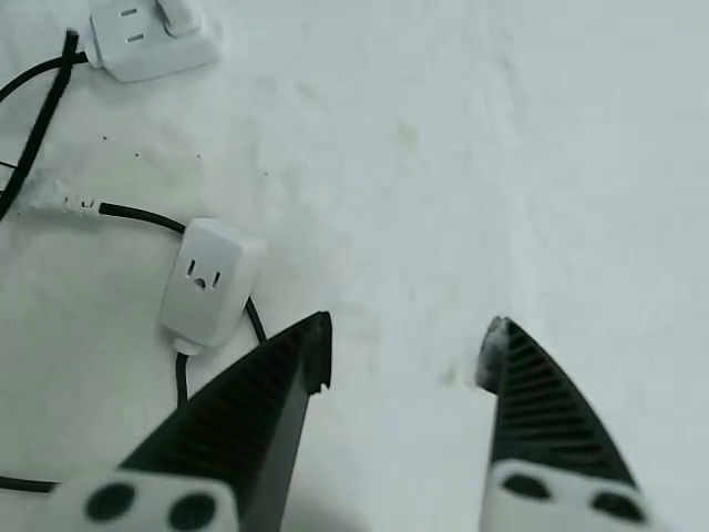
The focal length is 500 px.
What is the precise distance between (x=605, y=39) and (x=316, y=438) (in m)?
0.215

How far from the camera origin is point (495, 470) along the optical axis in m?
0.079

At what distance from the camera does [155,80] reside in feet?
0.745

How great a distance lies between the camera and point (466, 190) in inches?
8.58

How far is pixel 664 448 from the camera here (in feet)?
0.686

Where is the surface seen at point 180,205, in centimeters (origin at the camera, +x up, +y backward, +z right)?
(2.7, -22.3, -8.2)

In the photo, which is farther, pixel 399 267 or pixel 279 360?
pixel 399 267

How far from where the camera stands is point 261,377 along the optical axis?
0.109m

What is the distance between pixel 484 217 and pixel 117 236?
0.533 ft

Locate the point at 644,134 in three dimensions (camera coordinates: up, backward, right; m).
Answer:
(0.057, -0.217, 0.121)

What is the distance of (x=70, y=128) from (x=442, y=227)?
0.174 m

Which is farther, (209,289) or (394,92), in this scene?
(394,92)

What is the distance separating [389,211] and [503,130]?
0.201 feet

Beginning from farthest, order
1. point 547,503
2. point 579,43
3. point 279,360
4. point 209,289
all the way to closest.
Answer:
point 579,43 > point 209,289 > point 279,360 > point 547,503

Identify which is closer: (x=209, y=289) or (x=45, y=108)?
(x=209, y=289)

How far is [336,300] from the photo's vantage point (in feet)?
0.715

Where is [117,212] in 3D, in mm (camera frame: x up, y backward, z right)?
(23, -216, -107)

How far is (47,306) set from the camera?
0.223 m

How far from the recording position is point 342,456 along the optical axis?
0.702 feet

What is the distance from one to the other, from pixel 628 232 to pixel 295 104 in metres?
0.155

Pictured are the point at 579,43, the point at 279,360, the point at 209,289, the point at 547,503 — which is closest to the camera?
the point at 547,503

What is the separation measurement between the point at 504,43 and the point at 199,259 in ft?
0.527

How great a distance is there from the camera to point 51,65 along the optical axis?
0.741 ft
